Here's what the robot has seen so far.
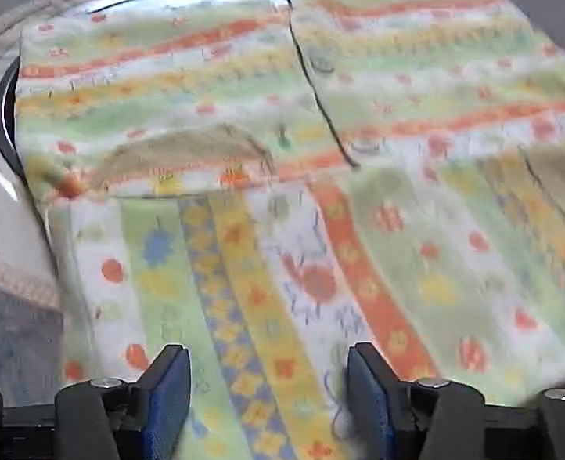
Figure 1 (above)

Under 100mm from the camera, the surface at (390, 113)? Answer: no
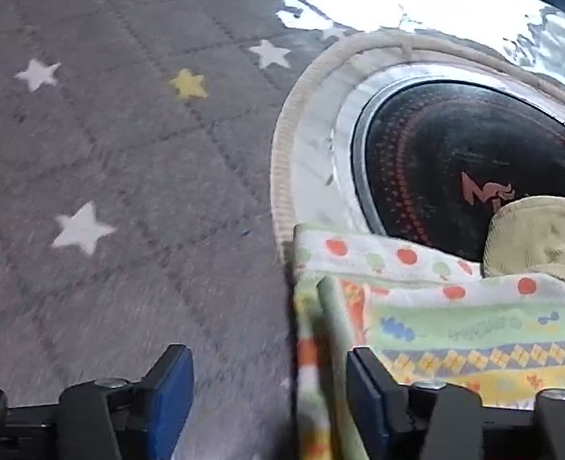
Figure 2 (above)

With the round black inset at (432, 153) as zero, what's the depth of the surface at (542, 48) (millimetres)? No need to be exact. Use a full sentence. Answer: The depth of the surface at (542, 48) exceeds that of the round black inset at (432, 153) by 147mm.
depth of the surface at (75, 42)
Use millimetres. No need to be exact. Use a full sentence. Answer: The estimated depth of the surface at (75, 42) from the camera is 292mm.
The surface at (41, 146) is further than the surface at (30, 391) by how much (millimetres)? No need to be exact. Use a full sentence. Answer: The front-to-back separation from the surface at (30, 391) back to the surface at (41, 146) is 66mm.
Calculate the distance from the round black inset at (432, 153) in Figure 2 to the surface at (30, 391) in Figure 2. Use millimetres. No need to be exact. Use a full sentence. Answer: The distance separating the round black inset at (432, 153) in Figure 2 and the surface at (30, 391) in Figure 2 is roughly 241mm.
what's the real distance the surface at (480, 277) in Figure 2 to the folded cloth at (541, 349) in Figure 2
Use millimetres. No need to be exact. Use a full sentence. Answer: Measured in 3D, the distance from the surface at (480, 277) in Figure 2 to the folded cloth at (541, 349) in Figure 2 is 53mm.
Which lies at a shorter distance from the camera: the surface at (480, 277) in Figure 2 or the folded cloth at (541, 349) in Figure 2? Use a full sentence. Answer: Checking the surface at (480, 277) in Figure 2 against the folded cloth at (541, 349) in Figure 2, the one with less depth is the folded cloth at (541, 349) in Figure 2.
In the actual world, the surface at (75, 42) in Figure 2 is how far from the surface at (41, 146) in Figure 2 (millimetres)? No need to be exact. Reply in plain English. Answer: Straight-line distance, the surface at (75, 42) in Figure 2 to the surface at (41, 146) in Figure 2: 82mm.
